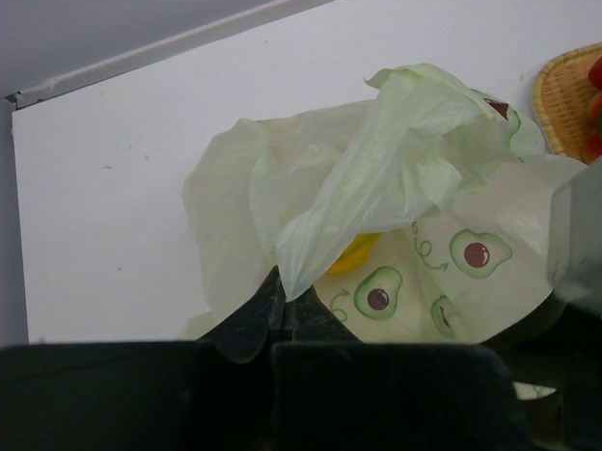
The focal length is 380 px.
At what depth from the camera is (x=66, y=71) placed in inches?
21.36

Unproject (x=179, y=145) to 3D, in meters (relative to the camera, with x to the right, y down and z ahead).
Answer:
(-0.151, -0.100, 0.473)

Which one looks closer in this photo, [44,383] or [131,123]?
[44,383]

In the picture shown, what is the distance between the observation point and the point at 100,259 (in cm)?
44.9

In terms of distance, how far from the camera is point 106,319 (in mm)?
428

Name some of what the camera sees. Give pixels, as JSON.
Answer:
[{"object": "pale green plastic bag", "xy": [417, 159]}, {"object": "yellow fruit", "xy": [354, 253]}]

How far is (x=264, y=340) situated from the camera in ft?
0.26

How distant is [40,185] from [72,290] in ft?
0.50

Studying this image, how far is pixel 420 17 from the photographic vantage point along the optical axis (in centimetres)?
46.8

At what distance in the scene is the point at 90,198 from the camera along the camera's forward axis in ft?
1.55

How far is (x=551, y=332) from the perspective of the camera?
0.505 feet

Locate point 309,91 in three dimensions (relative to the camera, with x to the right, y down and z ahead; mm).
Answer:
(10, -165, 465)

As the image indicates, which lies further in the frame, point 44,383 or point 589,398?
point 589,398

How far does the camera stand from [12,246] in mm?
488

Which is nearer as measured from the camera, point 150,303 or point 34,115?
point 150,303

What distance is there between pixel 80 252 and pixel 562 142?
0.56m

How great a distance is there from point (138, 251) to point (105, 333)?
100 mm

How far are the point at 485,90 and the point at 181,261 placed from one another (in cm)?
40.1
